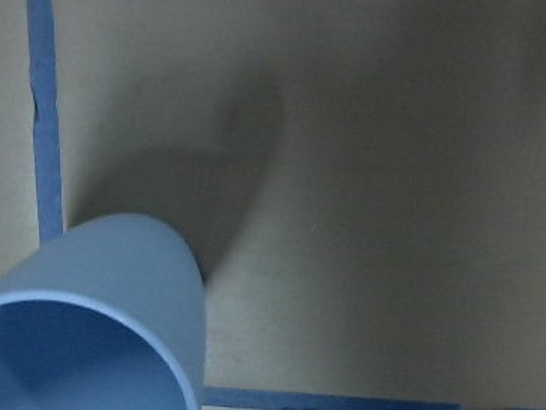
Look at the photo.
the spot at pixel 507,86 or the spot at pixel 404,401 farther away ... spot at pixel 404,401
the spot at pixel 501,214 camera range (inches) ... 11.0
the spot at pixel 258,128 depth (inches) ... 10.7
